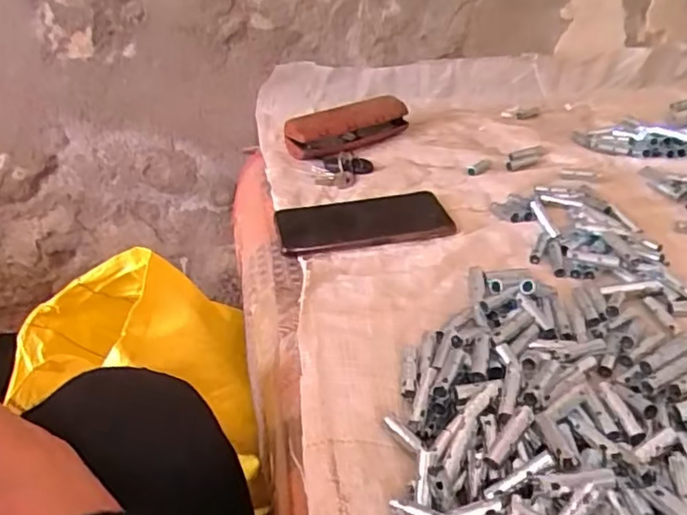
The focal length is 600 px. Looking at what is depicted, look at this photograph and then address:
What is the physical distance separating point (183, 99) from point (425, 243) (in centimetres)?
40.0

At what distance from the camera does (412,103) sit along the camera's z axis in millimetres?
827

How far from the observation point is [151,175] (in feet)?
2.70

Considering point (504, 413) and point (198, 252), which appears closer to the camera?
point (504, 413)

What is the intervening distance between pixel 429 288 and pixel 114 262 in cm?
34.9

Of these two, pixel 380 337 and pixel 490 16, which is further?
pixel 490 16

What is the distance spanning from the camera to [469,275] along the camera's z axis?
50.0 cm

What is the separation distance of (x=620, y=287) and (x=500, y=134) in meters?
0.33

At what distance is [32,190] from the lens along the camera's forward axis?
0.80 meters

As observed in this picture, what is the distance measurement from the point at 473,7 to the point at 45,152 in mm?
591

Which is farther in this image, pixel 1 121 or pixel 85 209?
pixel 85 209

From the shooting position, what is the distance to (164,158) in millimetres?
814

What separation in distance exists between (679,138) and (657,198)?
0.10m

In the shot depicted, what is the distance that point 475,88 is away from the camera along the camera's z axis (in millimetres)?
850

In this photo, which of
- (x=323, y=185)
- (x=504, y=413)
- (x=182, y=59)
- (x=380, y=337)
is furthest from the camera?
(x=182, y=59)

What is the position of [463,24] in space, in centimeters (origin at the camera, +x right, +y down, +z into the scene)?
(15.5, -30.2, 77.8)

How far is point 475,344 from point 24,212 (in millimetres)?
681

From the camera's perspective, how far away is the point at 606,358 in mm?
421

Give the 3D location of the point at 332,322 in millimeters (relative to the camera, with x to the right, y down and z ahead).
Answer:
(-8, 47, 434)

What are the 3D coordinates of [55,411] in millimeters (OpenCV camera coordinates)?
(-170, 91, 349)

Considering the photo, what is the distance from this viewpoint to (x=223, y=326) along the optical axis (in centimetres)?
65.9

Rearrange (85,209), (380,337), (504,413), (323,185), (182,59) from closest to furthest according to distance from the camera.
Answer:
(504,413)
(380,337)
(323,185)
(182,59)
(85,209)

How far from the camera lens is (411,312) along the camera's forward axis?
456 mm
